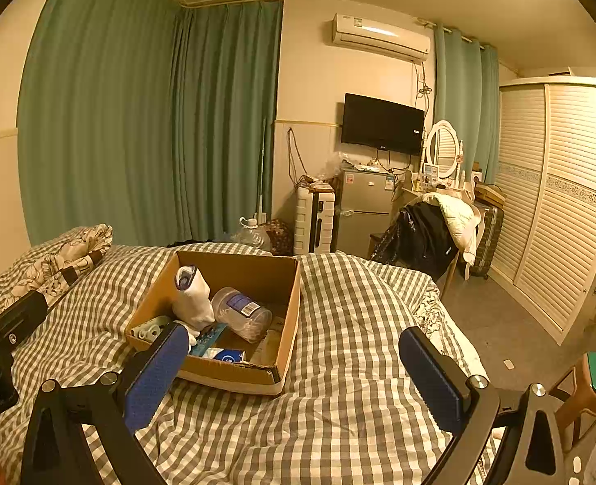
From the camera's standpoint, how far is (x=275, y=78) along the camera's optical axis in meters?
1.833

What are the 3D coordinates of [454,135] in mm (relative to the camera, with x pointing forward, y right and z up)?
(1846, 1433, 999)

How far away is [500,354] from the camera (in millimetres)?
1099

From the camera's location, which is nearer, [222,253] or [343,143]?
[222,253]

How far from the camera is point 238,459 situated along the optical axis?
0.645 ft

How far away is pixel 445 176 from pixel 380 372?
88.39 inches

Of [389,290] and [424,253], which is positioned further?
[424,253]

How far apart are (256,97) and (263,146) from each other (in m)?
0.458

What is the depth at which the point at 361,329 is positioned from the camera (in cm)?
35.6

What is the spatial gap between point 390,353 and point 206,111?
90.33 inches

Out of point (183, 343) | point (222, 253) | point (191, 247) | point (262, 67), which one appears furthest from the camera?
point (262, 67)

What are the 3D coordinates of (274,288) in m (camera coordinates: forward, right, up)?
(0.426, -0.040, -0.078)

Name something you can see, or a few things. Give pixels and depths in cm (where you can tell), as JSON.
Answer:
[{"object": "clear plastic jar", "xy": [240, 314]}, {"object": "small blue-and-white packet", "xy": [228, 355], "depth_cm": 33.8}]

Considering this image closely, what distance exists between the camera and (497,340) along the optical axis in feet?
4.005

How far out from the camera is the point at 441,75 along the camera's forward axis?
1.679 meters

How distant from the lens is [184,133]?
1970mm

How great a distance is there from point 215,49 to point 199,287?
237.6 cm

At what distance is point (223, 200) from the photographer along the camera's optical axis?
2235 millimetres
